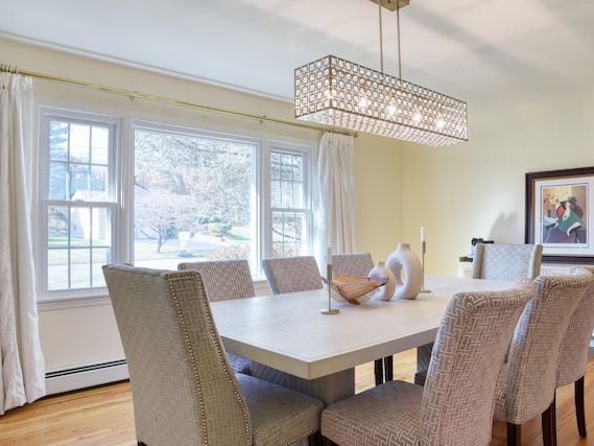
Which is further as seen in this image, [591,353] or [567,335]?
[591,353]

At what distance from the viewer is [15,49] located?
307 cm

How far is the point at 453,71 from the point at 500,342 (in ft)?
9.58

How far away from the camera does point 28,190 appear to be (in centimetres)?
300

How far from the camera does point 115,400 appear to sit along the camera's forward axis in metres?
3.07

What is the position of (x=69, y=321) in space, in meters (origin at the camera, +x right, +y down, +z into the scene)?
(-1.64, 0.71, 3.26)

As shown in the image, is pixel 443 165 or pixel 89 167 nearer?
pixel 89 167

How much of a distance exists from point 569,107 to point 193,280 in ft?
14.9

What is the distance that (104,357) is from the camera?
3402 millimetres

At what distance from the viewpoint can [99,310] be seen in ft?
11.2

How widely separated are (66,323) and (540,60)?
4027 millimetres

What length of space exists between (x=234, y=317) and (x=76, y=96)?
7.51 feet

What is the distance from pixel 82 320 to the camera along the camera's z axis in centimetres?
332

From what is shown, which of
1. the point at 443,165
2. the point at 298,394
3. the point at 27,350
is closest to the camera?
the point at 298,394

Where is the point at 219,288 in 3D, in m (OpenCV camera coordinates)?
(-0.45, 0.38, 2.65)

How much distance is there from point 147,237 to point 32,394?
53.3 inches

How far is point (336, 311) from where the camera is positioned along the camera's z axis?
6.77 ft

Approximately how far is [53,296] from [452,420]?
2.88 m

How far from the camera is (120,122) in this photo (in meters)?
3.53

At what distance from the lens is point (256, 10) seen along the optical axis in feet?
8.79

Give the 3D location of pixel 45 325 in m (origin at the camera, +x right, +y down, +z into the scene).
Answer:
(-1.76, 0.71, 3.16)

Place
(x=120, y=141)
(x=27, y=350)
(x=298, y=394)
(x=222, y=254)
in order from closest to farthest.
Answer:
(x=298, y=394)
(x=27, y=350)
(x=120, y=141)
(x=222, y=254)

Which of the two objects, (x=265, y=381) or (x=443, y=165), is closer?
(x=265, y=381)
